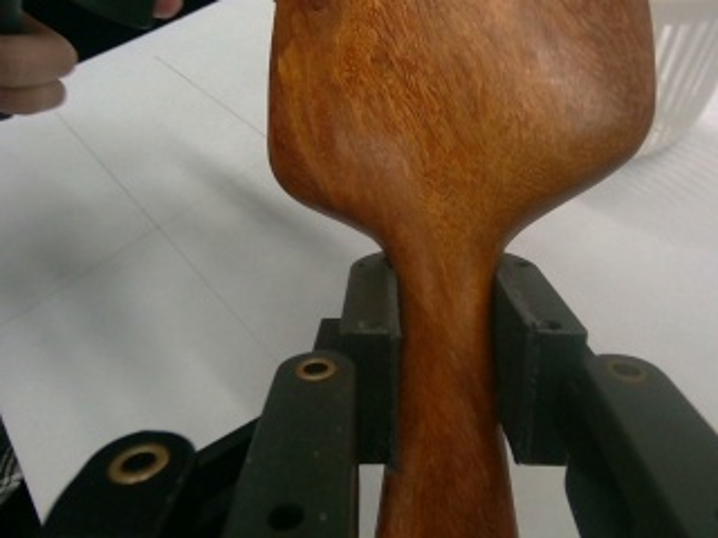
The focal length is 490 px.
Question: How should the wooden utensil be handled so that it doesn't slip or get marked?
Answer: Hold it by its narrow part with a firm but gentle grip so the smooth wood neither twists nor gets dented.

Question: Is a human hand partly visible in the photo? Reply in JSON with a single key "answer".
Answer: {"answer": "yes"}

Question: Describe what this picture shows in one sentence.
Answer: A dark two-jawed gripper holds a brown wooden utensil by its narrow part above a pale surface, with part of a hand at the upper left and a white slotted container at the upper right.

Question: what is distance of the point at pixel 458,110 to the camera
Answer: Somewhere near 0.082 m.

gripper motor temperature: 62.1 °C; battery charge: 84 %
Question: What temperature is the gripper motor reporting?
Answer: The gripper motor is reporting 62.1 °C.

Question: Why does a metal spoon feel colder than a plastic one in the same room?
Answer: Metal conducts heat away from your skin faster than plastic does, so it feels colder at the same temperature.

